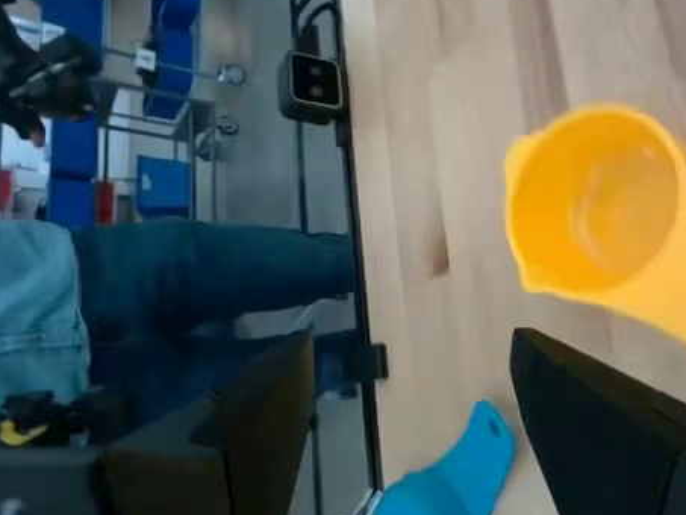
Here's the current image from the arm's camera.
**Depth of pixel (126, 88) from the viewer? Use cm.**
300.6 centimetres.

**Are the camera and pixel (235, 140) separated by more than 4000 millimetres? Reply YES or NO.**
NO

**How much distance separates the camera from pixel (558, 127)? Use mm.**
That's 187 millimetres.

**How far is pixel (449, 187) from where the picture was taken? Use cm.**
Depth: 29.6 centimetres.

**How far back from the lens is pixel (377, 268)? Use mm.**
About 357 millimetres.

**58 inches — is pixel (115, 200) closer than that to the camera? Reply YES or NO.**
NO

